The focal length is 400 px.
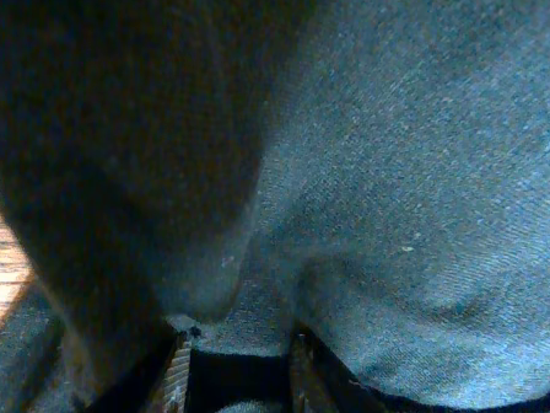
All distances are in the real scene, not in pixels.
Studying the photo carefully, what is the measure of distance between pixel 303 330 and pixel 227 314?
0.02 m

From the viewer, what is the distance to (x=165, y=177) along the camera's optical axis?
73mm

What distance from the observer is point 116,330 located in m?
0.09

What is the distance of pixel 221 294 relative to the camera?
3.46 inches

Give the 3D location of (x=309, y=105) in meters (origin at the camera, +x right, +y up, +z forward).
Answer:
(0.006, 0.017, 0.069)

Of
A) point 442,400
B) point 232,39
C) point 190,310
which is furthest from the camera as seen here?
point 442,400

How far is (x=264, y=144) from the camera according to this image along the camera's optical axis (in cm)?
7.2

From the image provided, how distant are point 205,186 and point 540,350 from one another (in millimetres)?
87

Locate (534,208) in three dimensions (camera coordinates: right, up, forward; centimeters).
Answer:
(4.9, 0.0, 8.0)

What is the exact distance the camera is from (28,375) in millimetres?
96

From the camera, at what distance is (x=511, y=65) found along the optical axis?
67 millimetres

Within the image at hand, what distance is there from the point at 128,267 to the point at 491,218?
0.242ft

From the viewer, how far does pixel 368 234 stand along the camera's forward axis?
0.271 feet

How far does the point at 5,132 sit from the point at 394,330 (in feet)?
0.30

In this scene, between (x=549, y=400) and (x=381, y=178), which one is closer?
(x=381, y=178)

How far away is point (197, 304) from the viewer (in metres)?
0.09

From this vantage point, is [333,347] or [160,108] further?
[333,347]

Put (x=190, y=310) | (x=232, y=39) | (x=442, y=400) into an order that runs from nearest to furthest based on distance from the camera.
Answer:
(x=232, y=39) < (x=190, y=310) < (x=442, y=400)

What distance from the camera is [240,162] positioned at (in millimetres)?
73

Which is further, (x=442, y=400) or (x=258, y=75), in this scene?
(x=442, y=400)

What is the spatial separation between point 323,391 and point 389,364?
40 mm

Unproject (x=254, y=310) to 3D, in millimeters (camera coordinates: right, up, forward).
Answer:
(-5, -24, 91)

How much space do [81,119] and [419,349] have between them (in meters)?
0.09
